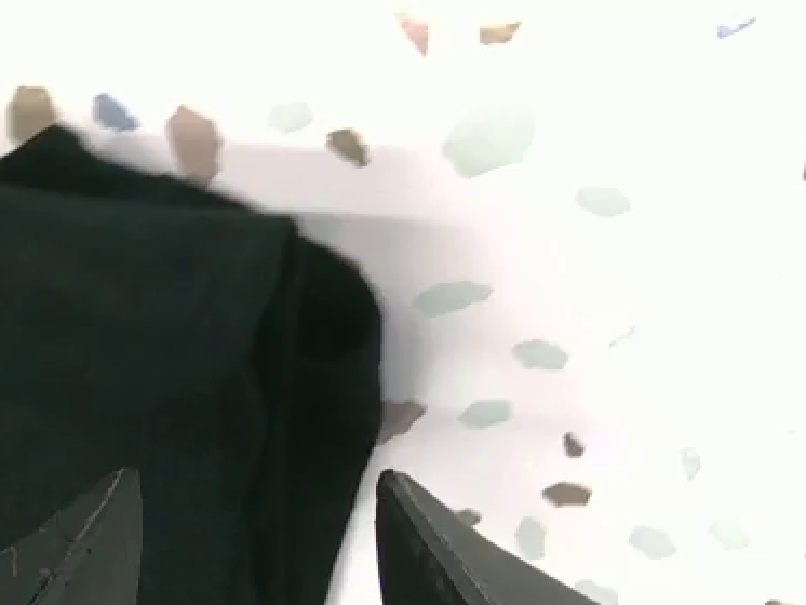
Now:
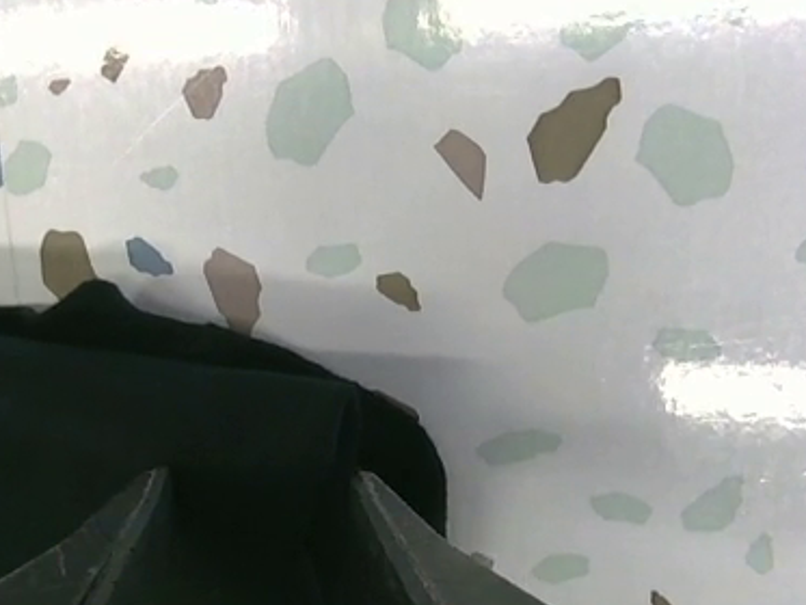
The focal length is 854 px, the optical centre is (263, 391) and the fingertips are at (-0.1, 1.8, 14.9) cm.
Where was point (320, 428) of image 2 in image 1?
[262, 258]
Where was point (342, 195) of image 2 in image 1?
[299, 53]
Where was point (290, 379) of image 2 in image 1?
[238, 216]
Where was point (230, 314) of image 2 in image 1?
[188, 170]
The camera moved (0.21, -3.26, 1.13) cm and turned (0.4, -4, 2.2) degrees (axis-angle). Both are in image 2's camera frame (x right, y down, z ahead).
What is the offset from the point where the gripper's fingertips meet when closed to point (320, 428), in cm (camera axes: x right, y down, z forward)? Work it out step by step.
Same point in image 1: (262, 258)
Lens distortion: small
With the camera's turn undone = (262, 258) rotated by (-0.4, 4, -2.2) degrees = (317, 263)
Shift in y = 263 - 428 = -165 px
Pixels from centre = 263 - 391 = -128 px
Depth = (focal length * move down - pixels from centre * move ahead) / shift = (854 * (-3.26) - (-128) * 1.13) / (-165) = (-2784.04 - (-144.64)) / (-165) = -2639.4 / (-165) = 16.0 cm
Right of the camera = (x - centre x) * depth / focal length = (320 - 263) * 16.0 / 854 = 1.1 cm
Down from the camera = (y - centre y) * depth / focal length = (428 - 391) * 16.0 / 854 = 0.7 cm
Offset = (right, down, depth) - fingertips = (1.1, 0.7, 16.0) - (-0.1, 1.8, 14.9) = (1.2, -1.1, 1.1) cm
Is that point where the fingertips would close? no
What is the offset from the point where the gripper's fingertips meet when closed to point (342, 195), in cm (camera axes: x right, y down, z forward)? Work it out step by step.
Same point in image 1: (299, 53)
Lens distortion: small
With the camera's turn undone = (299, 53) rotated by (-0.4, 4, -2.2) degrees = (346, 56)
Shift in y = 56 - 195 = -139 px
Pixels from centre = 56 - 391 = -335 px
Depth = (focal length * move down - pixels from centre * move ahead) / shift = (854 * (-3.26) - (-335) * 1.13) / (-139) = (-2784.04 - (-378.55)) / (-139) = -2405.49 / (-139) = 17.3 cm
Right of the camera = (x - centre x) * depth / focal length = (342 - 263) * 17.3 / 854 = 1.6 cm
Down from the camera = (y - centre y) * depth / focal length = (195 - 391) * 17.3 / 854 = -4.0 cm
Offset = (right, down, depth) - fingertips = (1.6, -4.0, 17.3) - (-0.1, 1.8, 14.9) = (1.7, -5.8, 2.4) cm
Is that point where the fingertips would close? no
